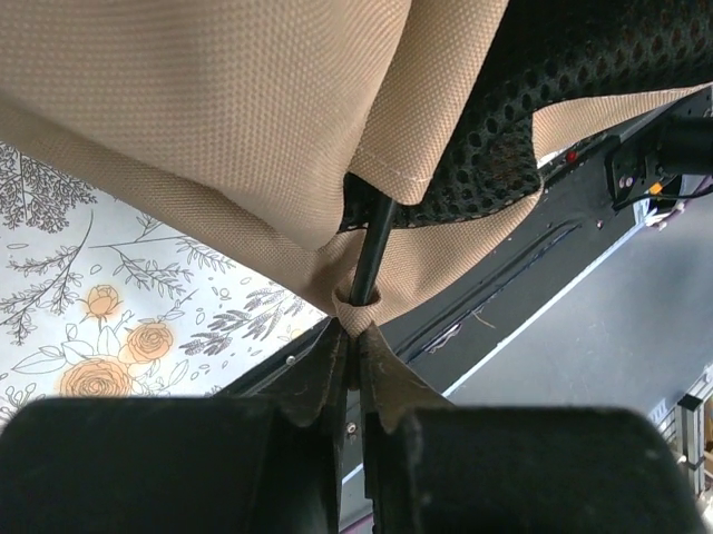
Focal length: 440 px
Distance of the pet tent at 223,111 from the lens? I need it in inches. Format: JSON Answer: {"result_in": 2.7}
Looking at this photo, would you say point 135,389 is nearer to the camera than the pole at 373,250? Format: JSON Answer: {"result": false}
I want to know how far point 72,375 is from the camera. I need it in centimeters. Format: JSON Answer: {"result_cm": 26.5}
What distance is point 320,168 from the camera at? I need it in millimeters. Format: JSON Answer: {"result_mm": 86}
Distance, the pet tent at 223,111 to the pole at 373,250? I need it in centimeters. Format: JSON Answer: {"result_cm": 5.9}
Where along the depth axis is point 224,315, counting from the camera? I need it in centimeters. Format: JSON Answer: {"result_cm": 30.3}
